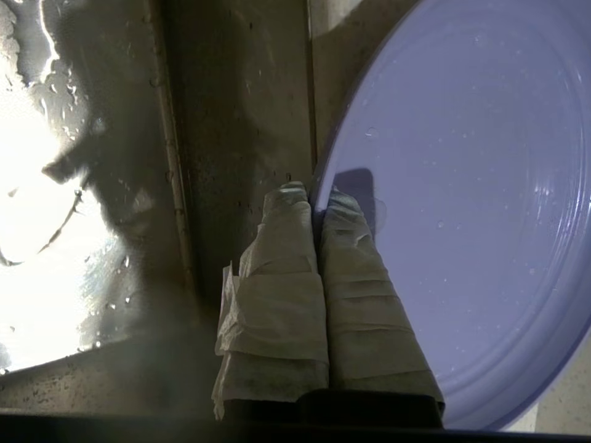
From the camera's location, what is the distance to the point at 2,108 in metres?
0.28

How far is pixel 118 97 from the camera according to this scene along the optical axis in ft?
1.05

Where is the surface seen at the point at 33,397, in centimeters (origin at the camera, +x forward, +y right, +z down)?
(31.5, -21.8, 14.7)

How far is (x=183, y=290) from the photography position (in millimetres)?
369

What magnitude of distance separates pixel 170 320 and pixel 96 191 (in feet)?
0.44

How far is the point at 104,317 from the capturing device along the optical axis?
33.7 cm

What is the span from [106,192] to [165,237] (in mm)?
64

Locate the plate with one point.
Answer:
[493,203]

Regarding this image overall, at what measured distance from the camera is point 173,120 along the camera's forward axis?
0.33 m

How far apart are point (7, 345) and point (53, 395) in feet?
0.19

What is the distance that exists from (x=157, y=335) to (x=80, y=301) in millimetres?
74

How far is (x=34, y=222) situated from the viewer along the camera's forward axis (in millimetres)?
305

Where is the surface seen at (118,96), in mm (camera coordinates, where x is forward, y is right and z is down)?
(320, -146, -103)

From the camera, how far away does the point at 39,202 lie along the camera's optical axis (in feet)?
1.00

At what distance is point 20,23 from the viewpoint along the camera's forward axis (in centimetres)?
27.5
